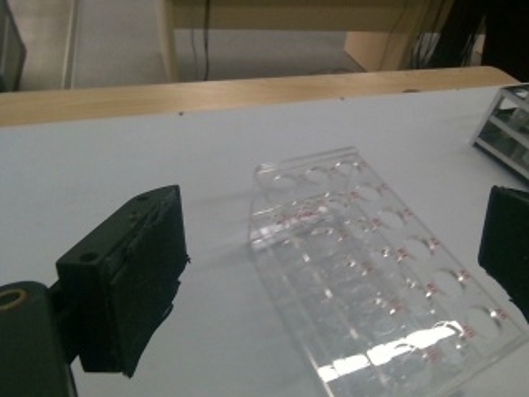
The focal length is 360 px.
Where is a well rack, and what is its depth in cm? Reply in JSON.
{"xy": [374, 265], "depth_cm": 19.0}
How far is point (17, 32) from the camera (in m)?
1.549
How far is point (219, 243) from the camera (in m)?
0.269
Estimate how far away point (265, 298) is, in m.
0.242
